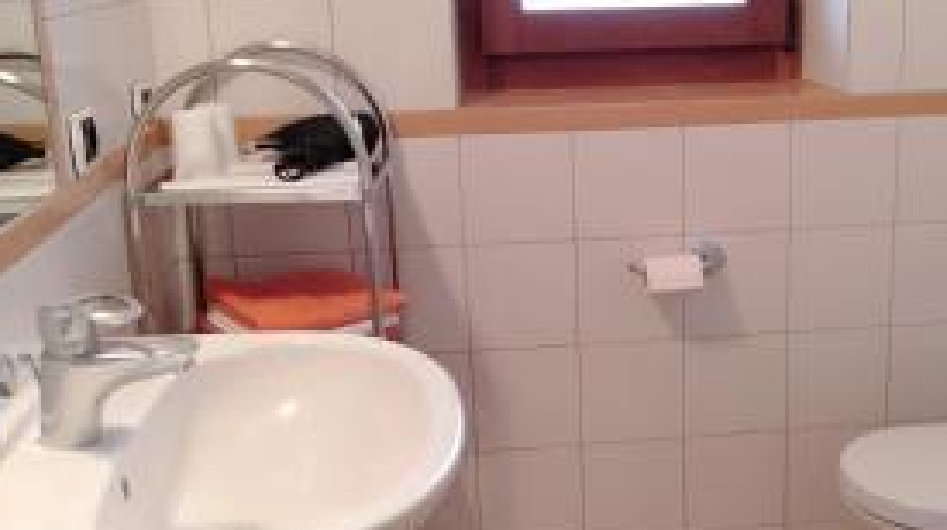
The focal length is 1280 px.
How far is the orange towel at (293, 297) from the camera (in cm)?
191.7
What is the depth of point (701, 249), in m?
2.201
